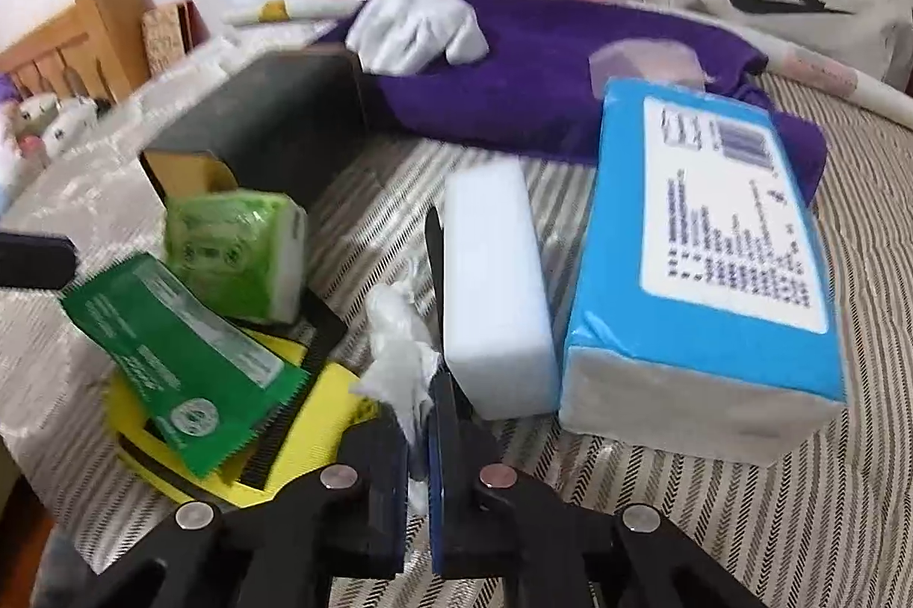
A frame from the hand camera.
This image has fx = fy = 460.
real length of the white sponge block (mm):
88
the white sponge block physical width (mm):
30
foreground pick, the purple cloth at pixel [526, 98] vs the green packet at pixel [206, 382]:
green packet
